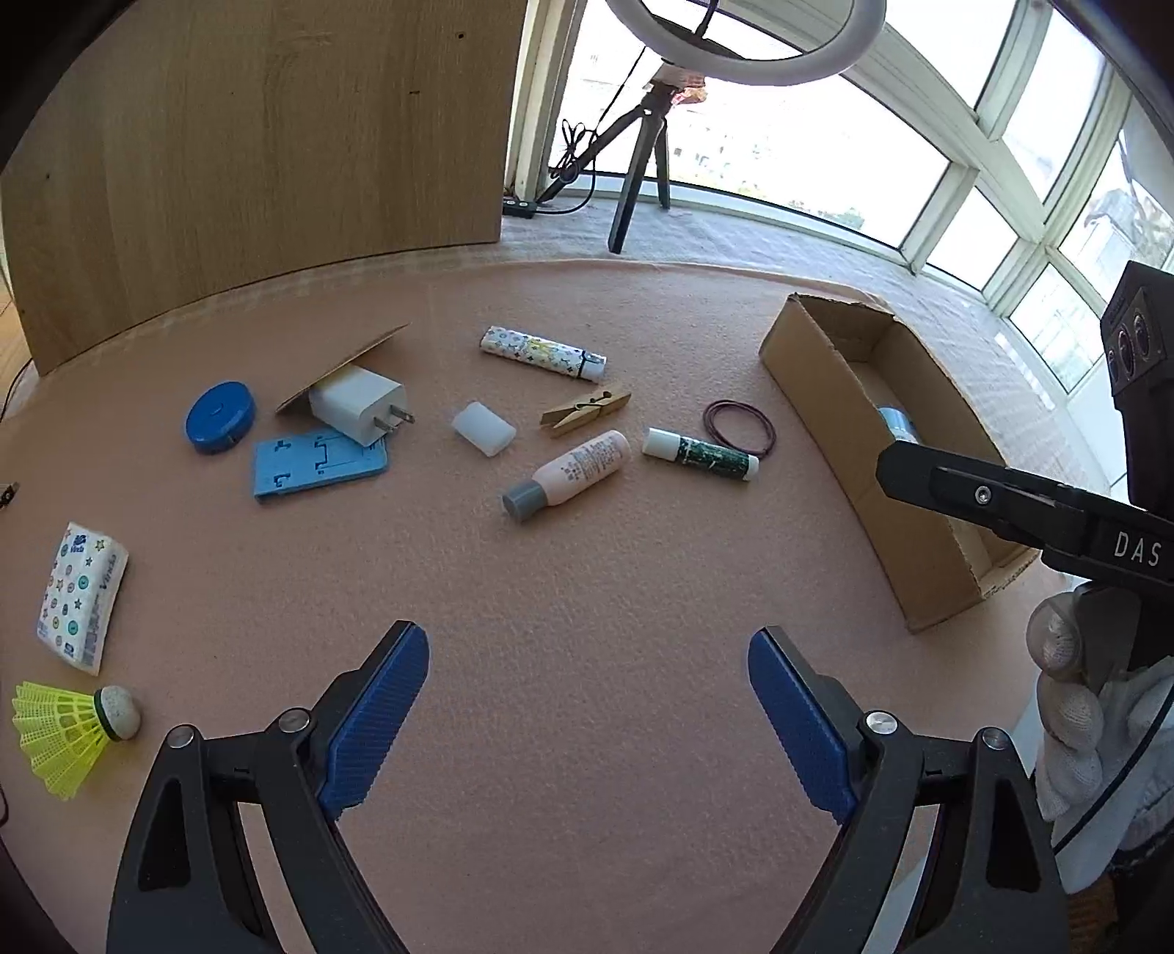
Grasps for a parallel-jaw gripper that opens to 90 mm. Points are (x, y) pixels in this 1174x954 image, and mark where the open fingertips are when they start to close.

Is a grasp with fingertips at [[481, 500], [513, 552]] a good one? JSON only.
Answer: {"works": false, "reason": "slips"}

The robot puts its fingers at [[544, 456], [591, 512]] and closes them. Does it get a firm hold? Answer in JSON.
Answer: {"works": true}

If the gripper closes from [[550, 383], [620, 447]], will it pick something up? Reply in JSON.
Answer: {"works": false, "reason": "blocked"}

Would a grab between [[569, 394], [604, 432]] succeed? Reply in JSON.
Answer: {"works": true}

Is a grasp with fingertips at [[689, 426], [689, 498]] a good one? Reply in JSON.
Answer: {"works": true}

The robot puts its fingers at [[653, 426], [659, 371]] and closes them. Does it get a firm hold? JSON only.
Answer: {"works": false, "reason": "misses"}

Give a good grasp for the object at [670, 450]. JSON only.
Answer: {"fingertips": [[692, 426], [696, 500]]}

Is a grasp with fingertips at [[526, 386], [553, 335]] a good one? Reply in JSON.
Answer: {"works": true}

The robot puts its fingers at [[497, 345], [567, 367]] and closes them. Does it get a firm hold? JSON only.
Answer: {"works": false, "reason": "too_narrow"}

